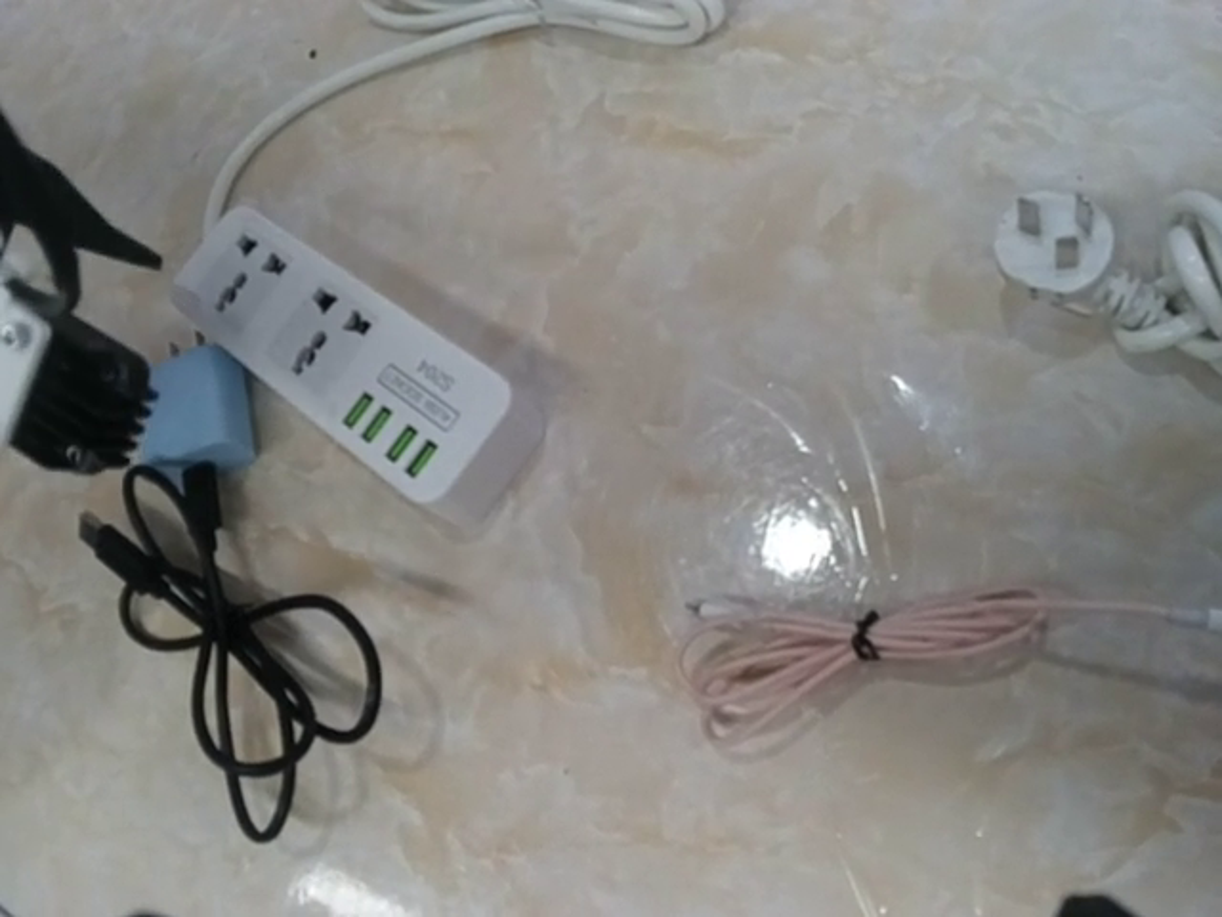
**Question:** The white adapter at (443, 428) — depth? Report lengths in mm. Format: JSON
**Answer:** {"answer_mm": 306}

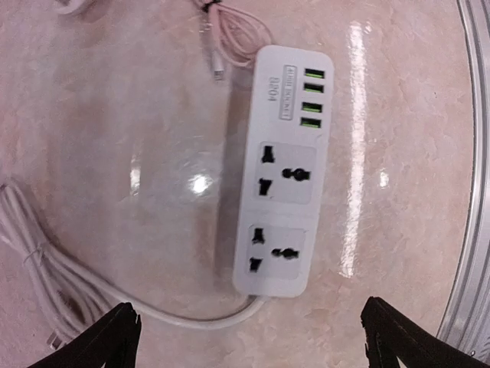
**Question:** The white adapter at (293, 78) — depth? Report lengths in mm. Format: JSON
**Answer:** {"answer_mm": 156}

